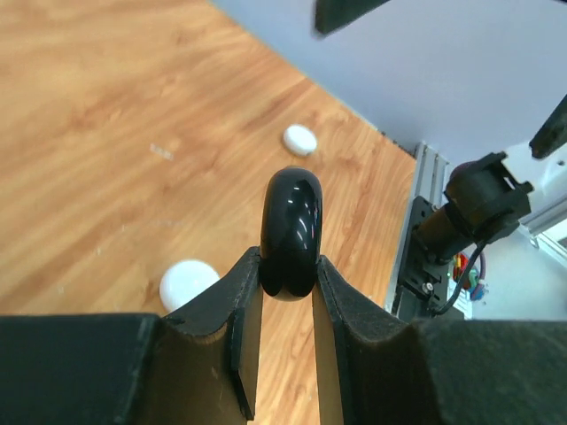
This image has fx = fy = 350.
(1) depth from camera for the glossy black case seen at x=291, y=232
(in millimetres)
Solution: 109 millimetres
(2) Quick sanity check: pixel x=75, y=130 more than 500 millimetres out from the camera?
Solution: no
(3) Distance of pixel x=381, y=288 from the lens? (in millimetres)
Solution: 403 millimetres
(4) From this vantage point, how far off is pixel x=1, y=146? (in millimetres)
Solution: 283 millimetres
